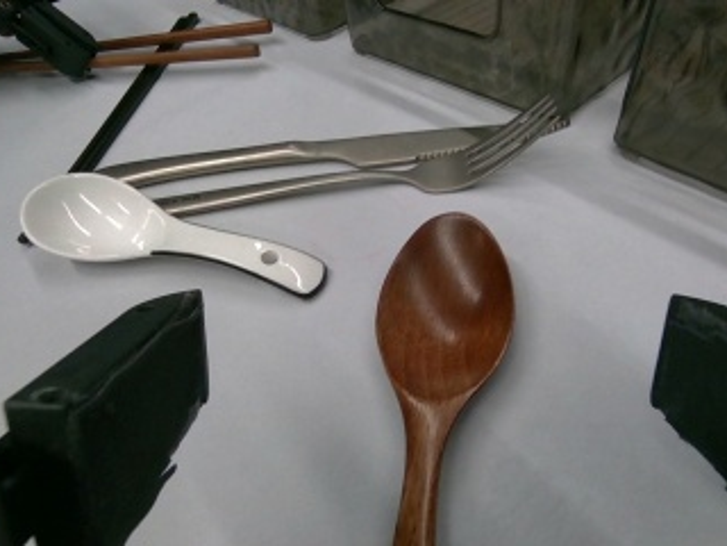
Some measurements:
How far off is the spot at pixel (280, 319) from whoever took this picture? 17.3 cm
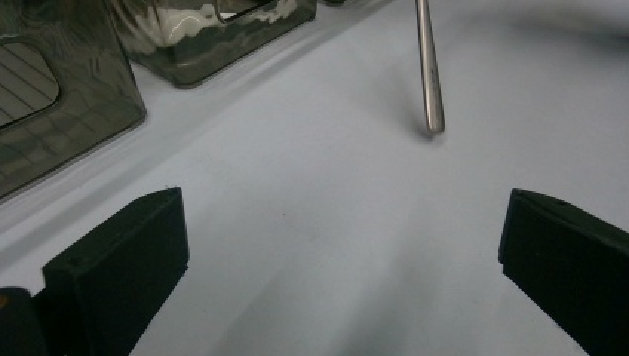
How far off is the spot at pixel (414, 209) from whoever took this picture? 16.1 cm
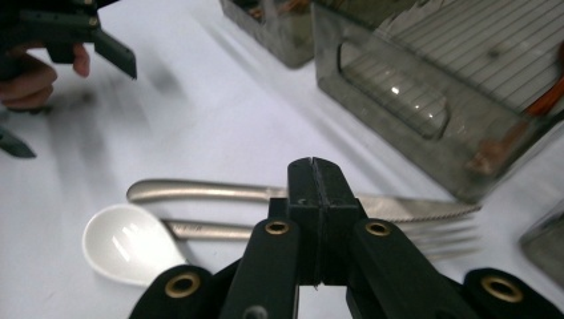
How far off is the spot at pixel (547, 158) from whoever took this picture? 17.7 cm
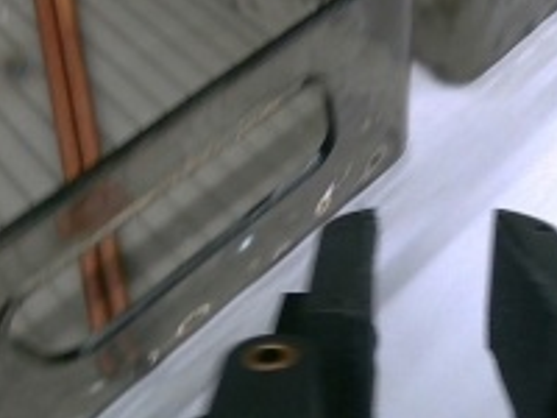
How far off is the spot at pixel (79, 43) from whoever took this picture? 24.1 cm
